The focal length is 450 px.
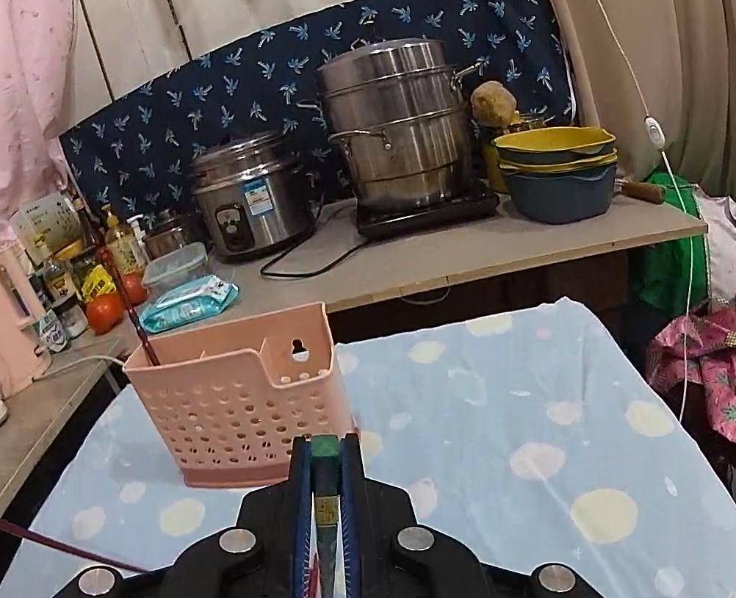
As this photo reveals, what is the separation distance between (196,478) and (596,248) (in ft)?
2.110

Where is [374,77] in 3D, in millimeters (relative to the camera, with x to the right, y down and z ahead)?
(19, -394, 744)

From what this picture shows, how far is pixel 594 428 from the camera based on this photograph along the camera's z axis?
36.4 centimetres

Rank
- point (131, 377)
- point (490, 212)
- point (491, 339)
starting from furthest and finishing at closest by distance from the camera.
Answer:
point (490, 212) > point (491, 339) > point (131, 377)

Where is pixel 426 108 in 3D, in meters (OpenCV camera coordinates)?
(0.110, -0.347, 0.775)

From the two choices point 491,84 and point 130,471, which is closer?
point 130,471

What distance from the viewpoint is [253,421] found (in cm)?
37.5

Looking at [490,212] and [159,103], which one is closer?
[490,212]

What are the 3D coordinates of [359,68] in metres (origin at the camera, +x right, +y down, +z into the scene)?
(-0.008, -0.415, 0.746)

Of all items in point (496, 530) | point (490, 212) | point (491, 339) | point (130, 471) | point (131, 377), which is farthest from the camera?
point (490, 212)

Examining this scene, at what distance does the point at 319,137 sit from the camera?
1.157 metres

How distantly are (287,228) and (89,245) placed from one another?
576 millimetres

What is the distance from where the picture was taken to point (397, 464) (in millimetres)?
388

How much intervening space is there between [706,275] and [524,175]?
0.430 meters

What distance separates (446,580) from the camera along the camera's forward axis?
0.200 feet

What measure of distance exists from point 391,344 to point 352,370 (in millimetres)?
67

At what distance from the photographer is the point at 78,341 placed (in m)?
0.853

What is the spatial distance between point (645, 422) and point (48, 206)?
1.424m

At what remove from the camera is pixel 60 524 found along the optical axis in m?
0.371

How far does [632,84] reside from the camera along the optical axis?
2.977ft

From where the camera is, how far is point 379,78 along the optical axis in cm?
74.2

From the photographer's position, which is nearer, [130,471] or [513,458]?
[513,458]

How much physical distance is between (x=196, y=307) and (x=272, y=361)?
0.402 metres
